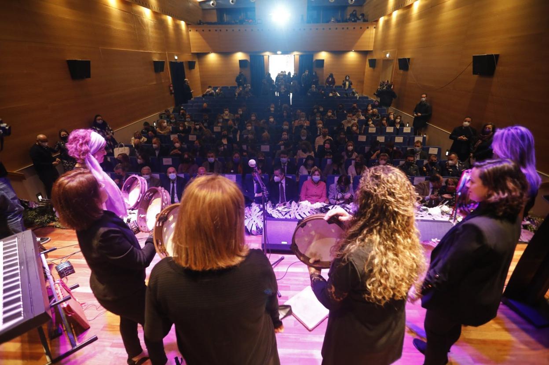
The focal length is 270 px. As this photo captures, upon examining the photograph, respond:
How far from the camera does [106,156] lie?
6.04 metres

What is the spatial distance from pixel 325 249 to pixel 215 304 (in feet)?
3.48

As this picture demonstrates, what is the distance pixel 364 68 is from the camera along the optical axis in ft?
53.3

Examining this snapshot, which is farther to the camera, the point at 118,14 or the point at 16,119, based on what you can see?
the point at 118,14

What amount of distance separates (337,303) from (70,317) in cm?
259

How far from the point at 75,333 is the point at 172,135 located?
241 inches

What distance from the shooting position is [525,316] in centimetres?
261

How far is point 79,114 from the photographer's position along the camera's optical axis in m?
7.52

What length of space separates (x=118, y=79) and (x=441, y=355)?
11034mm

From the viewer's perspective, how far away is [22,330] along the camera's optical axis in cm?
138

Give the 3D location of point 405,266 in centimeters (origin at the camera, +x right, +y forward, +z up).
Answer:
(60, 123, -38)

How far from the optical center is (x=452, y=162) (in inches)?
208

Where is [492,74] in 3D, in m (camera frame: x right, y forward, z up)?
(5.31, 6.58, 2.62)

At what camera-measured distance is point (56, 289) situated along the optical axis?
261cm

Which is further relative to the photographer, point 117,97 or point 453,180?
point 117,97

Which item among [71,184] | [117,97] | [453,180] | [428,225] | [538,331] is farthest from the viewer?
[117,97]

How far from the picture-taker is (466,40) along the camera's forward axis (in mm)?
7527

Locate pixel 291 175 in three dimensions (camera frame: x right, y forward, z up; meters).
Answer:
(0.31, 4.89, 0.12)

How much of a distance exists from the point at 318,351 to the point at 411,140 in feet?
21.7

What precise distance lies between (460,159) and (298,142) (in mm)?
3963

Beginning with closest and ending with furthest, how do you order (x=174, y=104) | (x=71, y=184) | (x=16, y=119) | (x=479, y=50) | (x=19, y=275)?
(x=71, y=184) → (x=19, y=275) → (x=16, y=119) → (x=479, y=50) → (x=174, y=104)

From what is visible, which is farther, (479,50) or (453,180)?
(479,50)

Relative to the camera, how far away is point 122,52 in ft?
31.4
